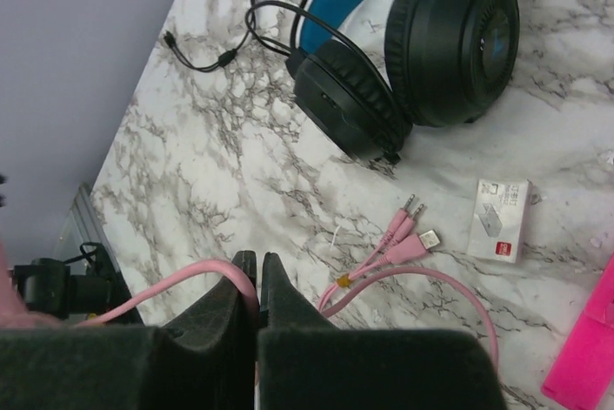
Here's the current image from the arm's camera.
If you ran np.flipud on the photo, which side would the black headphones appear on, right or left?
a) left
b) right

b

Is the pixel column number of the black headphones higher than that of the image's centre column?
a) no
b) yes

b

